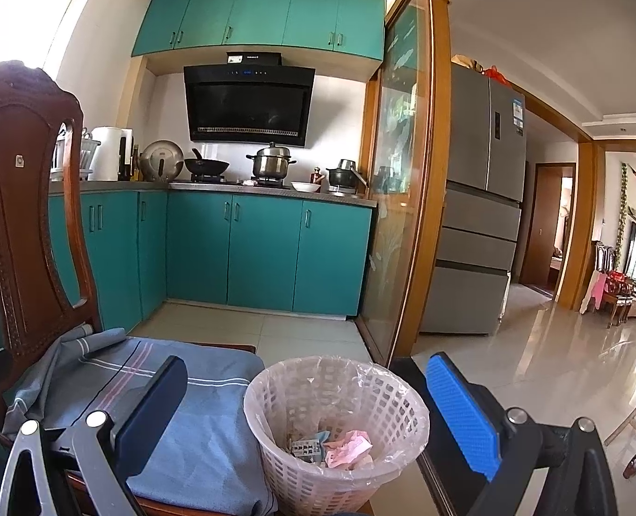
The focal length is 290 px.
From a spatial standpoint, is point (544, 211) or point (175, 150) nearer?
point (175, 150)

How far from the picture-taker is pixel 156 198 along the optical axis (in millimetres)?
1409

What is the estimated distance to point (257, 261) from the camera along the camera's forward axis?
5.610ft

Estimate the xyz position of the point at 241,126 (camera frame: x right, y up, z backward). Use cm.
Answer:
(-55.9, 98.1, -192.3)

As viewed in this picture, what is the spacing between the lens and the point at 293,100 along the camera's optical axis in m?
1.764

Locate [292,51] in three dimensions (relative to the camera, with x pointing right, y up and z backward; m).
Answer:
(-0.160, 1.419, -1.592)

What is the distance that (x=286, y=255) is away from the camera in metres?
1.720

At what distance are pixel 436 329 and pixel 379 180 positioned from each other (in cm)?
102.3

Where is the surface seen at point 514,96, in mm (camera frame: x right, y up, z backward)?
(1394, 1168, -1446)

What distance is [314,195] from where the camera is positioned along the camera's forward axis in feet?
5.437

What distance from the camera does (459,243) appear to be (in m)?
1.618

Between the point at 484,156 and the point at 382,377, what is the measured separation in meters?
1.657

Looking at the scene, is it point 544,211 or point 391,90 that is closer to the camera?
point 391,90

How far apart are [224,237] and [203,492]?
60.78 inches

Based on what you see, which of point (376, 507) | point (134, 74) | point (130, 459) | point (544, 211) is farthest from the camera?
point (544, 211)

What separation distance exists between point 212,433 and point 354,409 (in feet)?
0.914

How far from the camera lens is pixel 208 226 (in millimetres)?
1634

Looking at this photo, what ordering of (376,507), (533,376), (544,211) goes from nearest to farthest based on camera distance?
(376,507)
(533,376)
(544,211)

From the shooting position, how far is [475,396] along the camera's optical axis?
82 millimetres

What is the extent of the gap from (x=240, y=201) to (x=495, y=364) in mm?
1840

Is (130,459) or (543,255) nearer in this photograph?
(130,459)

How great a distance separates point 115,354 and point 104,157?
0.956 meters

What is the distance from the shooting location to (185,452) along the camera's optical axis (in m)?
0.286
